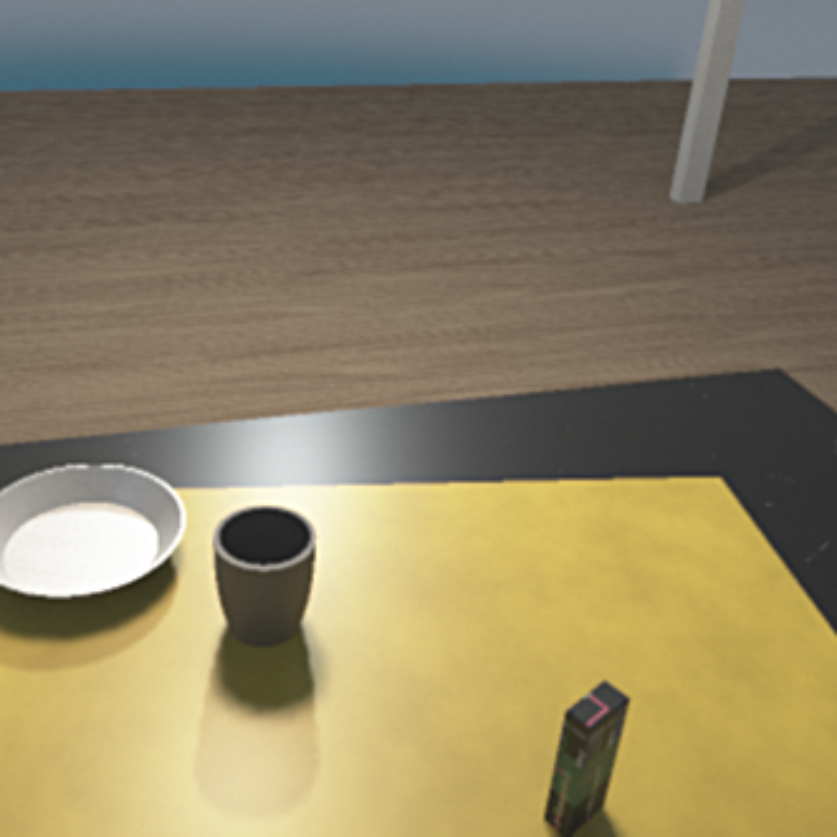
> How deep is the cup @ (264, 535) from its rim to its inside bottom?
0.07 m
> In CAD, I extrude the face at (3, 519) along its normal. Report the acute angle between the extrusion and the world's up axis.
47 deg
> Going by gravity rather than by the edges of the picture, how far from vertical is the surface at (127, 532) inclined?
90 deg
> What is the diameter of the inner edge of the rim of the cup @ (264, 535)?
0.06 m
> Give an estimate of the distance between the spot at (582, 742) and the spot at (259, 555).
0.25 m
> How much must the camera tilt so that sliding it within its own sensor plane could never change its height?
59 deg
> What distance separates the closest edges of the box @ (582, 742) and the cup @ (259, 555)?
0.18 m
